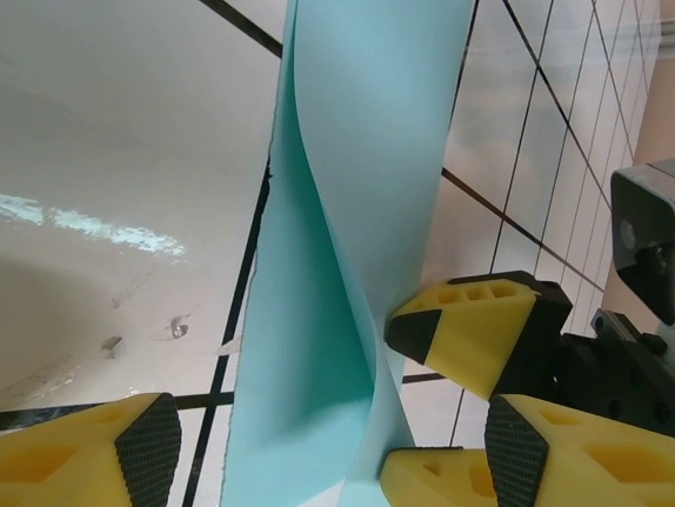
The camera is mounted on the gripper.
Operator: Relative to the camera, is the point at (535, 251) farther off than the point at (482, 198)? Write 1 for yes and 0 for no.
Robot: 1
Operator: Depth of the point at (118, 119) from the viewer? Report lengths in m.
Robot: 0.097m
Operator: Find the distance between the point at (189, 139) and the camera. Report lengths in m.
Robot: 0.112m
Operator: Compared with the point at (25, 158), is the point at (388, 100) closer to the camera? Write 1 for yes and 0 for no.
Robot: 0
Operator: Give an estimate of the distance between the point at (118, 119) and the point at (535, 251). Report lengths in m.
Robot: 0.336m
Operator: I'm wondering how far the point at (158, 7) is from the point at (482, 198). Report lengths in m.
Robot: 0.205m
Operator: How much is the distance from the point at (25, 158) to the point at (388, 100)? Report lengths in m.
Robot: 0.124m
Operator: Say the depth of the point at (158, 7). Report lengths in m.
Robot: 0.099m
